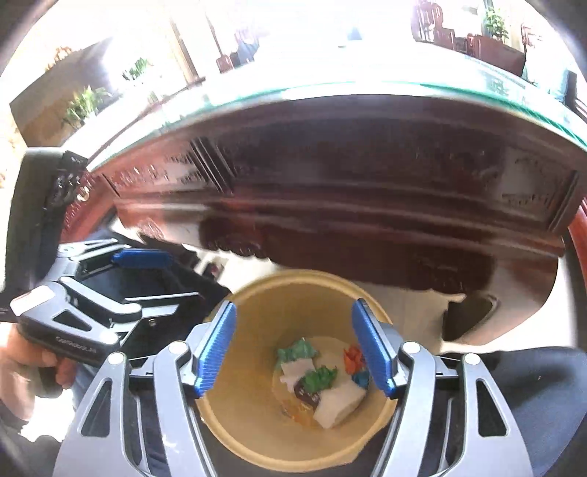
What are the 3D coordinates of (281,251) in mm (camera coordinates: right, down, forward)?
(-15, 8, 326)

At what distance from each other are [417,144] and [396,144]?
0.019 metres

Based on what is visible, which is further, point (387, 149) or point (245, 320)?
point (245, 320)

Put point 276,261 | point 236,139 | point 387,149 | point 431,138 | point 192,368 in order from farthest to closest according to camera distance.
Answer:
point 276,261
point 236,139
point 387,149
point 431,138
point 192,368

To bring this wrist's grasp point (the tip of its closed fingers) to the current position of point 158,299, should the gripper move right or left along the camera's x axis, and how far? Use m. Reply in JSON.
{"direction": "left", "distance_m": 0.081}

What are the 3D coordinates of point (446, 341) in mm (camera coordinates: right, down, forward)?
(344, 211, 385)

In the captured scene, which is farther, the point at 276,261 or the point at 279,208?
the point at 276,261

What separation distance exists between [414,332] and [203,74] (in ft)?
9.746

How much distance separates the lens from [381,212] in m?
0.224

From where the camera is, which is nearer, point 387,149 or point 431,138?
point 431,138

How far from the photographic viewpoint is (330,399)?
34.3 centimetres

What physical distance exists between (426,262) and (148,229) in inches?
23.51

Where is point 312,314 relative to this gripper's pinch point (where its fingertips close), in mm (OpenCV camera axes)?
(39, 98, 303)

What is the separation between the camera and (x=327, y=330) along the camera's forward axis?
0.481m

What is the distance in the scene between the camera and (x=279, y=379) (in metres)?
0.448

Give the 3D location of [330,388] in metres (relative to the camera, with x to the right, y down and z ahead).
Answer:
(0.080, 0.294, 0.397)

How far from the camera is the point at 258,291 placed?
13.38 inches

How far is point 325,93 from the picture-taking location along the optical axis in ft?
0.453

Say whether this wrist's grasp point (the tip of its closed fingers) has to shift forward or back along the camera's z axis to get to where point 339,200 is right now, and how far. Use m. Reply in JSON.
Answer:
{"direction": "forward", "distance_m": 0.109}

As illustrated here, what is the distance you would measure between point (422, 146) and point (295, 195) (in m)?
0.151

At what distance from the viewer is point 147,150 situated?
28.4 centimetres

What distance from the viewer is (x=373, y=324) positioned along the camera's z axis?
9.2cm

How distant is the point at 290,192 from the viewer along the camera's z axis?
0.850 feet

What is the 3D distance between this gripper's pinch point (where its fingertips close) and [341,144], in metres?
0.144

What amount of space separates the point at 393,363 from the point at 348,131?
0.171 metres

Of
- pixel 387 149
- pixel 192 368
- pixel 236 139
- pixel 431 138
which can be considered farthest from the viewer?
pixel 236 139

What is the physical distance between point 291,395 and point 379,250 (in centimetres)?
37.3
